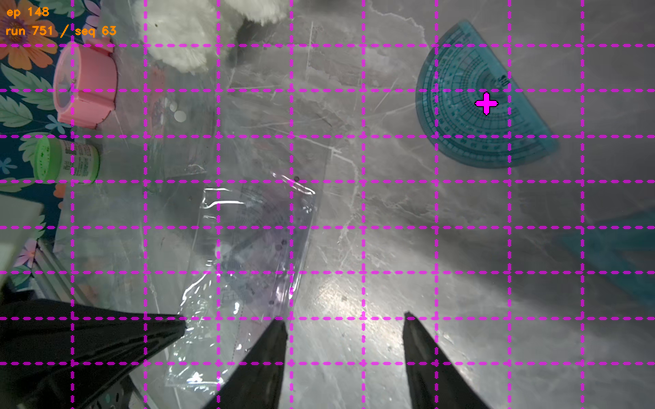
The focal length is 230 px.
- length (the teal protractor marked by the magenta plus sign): 92 mm.
